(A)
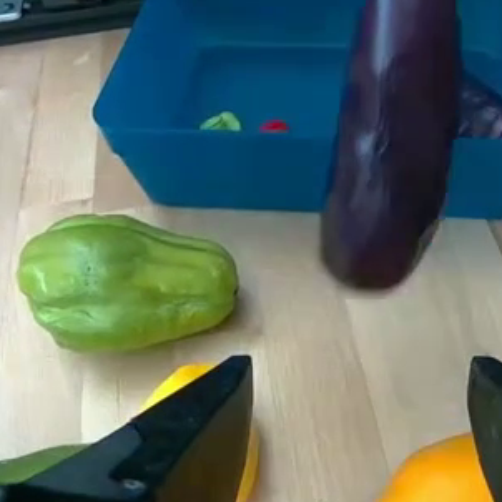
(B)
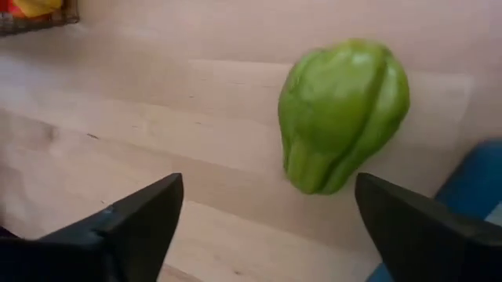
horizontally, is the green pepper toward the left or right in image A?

left

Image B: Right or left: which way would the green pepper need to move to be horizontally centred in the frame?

left

